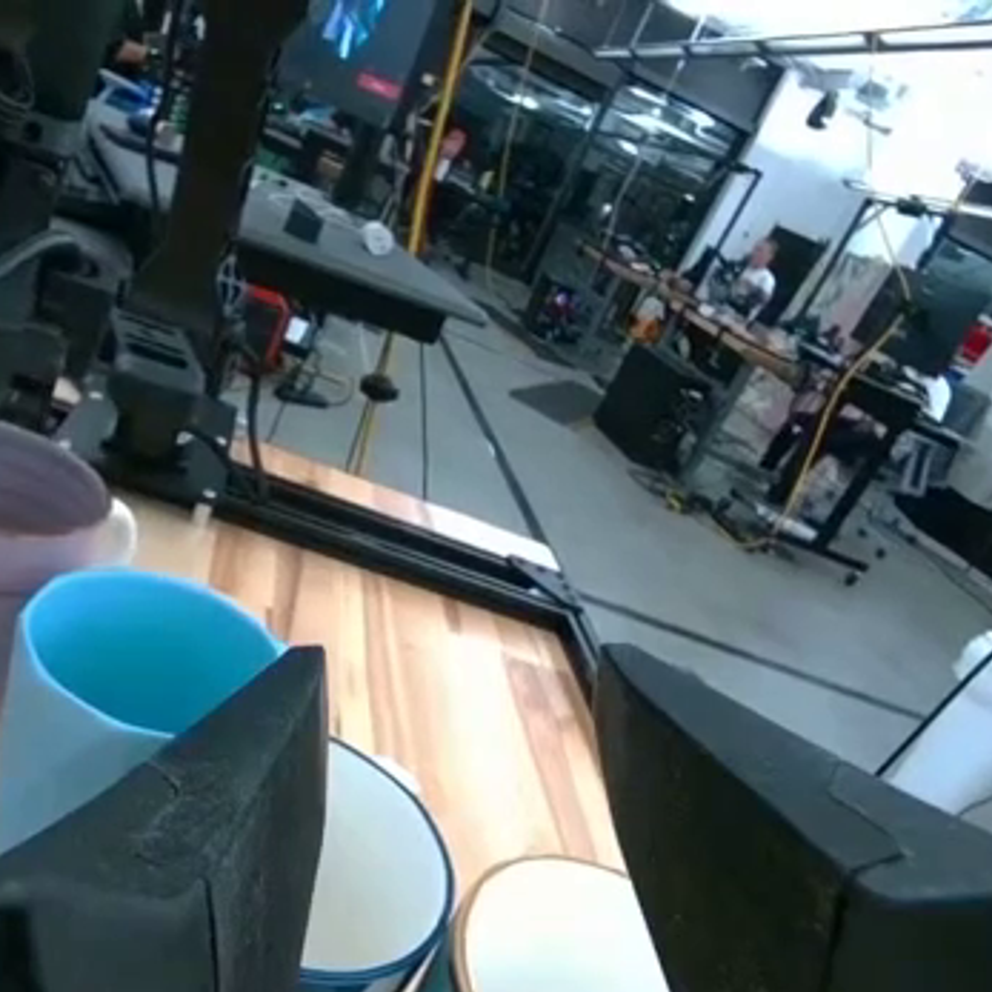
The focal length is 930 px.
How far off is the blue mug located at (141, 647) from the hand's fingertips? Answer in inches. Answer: roughly 10.0 in
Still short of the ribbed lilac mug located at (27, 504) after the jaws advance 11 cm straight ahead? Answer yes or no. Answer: yes
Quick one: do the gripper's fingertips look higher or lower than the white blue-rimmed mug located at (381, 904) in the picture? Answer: In the picture, the gripper's fingertips appear higher than the white blue-rimmed mug located at (381, 904).
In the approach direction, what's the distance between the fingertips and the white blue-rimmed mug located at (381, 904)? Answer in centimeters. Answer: It's 8.7 cm.
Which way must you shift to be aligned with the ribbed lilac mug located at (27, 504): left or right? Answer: Left, I think.
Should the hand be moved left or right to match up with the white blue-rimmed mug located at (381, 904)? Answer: Easy: left.
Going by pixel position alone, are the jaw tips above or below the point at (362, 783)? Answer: The jaw tips appear above the point at (362, 783) in the image.
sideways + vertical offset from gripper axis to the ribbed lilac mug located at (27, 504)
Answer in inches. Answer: Shift 6.1 in to the left and 2.7 in down.
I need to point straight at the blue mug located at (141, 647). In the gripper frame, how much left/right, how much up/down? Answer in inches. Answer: To line the gripper up with the blue mug located at (141, 647) in its own frame, it should move 4.0 in to the left and 4.3 in down.
